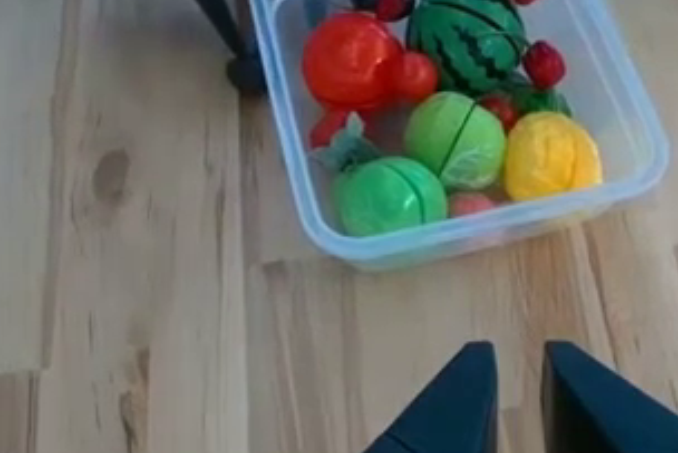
(1) Compared to the produce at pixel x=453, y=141, which way vertically is the striped dark green melon in the image, down or up?
Solution: Up
(2) Looking at this image, is the produce narrow enough for a gripper whose fingers open to 9.9 cm? (yes/no)
Solution: Yes
